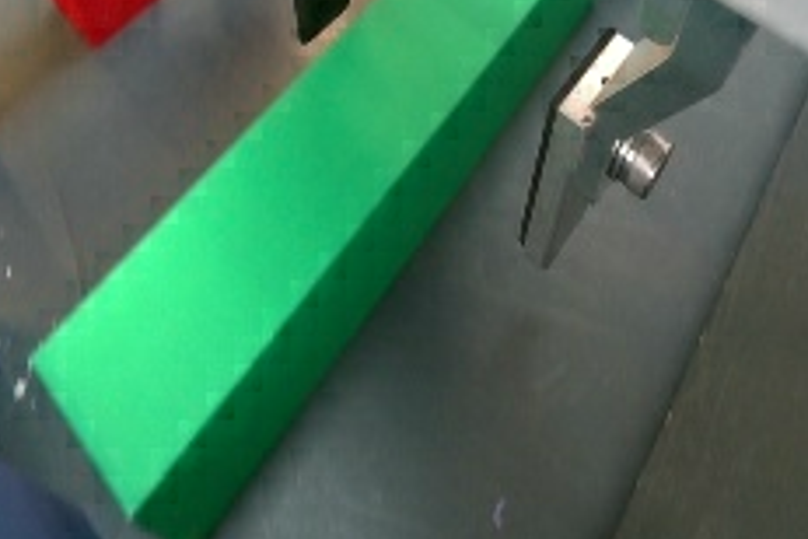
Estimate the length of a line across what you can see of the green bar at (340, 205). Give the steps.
True size: about 5.1 cm
Opposite edges: (245, 136), (406, 253)
Size in pixels = sqrt((406 - 245)^2 + (253 - 136)^2) = 199 px
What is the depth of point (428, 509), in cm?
13.7
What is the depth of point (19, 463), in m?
0.142
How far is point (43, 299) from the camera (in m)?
0.161
